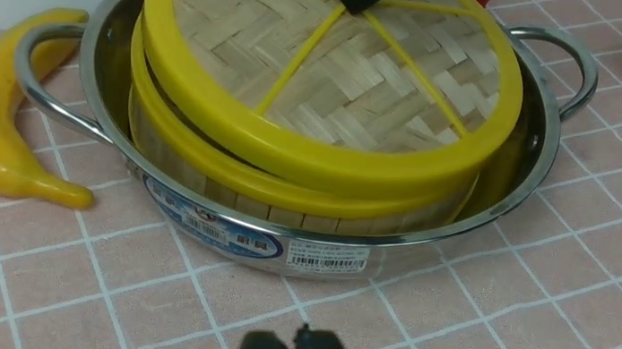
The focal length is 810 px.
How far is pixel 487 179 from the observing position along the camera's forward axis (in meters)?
0.463

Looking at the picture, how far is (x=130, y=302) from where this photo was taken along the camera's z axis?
40.9cm

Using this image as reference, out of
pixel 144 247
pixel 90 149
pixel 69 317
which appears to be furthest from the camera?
pixel 90 149

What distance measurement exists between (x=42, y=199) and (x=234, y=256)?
12.1 centimetres

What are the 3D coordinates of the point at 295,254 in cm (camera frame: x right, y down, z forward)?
(-0.8, 3.9, 39.0)

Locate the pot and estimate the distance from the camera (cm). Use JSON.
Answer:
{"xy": [101, 91], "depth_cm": 41.6}

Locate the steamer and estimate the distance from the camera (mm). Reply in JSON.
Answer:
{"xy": [272, 211], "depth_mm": 392}

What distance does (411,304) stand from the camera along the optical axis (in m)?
0.443

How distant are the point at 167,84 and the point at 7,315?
13.8cm

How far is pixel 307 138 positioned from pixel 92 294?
5.44 inches

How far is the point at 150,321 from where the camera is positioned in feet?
1.322

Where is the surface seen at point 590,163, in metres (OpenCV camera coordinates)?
(0.191, -0.008, 0.566)

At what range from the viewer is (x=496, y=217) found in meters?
0.401

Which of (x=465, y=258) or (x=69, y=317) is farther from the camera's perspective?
(x=465, y=258)

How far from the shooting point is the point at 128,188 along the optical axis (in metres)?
0.466

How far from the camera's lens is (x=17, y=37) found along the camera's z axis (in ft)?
1.652

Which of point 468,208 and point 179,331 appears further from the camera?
point 468,208

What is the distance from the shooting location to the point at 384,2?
1.505 feet

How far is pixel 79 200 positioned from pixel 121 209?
0.024 m
